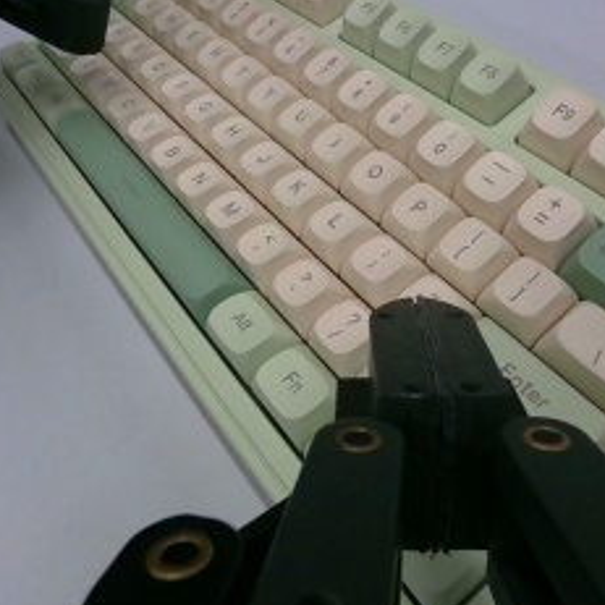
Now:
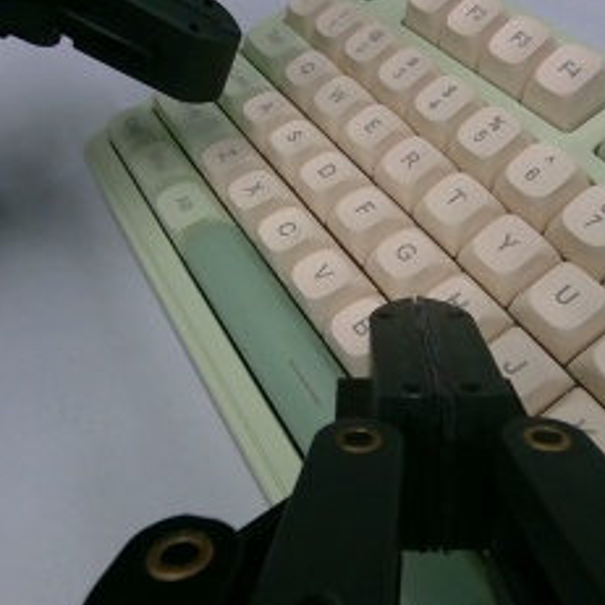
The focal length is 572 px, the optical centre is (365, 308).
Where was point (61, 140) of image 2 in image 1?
out of view
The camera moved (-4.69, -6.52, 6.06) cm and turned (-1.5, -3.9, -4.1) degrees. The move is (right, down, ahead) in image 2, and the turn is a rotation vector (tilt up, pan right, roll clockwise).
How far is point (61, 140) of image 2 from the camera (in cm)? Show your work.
Match in image 1: out of view, so can't triangulate
Depth by eye ≈ 24.3 cm
